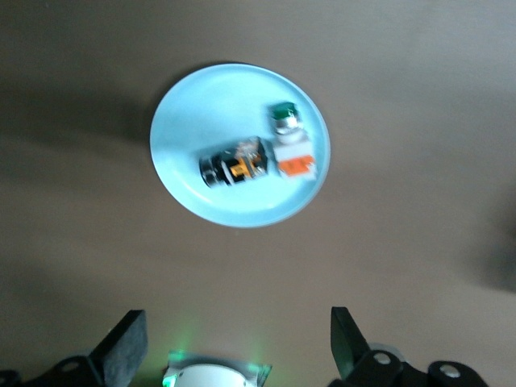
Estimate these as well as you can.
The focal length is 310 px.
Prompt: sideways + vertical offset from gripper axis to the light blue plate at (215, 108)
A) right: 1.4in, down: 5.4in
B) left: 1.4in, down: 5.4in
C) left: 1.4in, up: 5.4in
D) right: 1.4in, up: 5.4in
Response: C) left: 1.4in, up: 5.4in

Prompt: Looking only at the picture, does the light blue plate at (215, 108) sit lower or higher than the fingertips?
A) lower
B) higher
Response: B) higher

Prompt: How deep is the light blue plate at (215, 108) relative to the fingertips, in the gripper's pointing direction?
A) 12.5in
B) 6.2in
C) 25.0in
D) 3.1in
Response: B) 6.2in

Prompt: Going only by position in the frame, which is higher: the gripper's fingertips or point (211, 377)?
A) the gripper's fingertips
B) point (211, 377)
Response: A) the gripper's fingertips

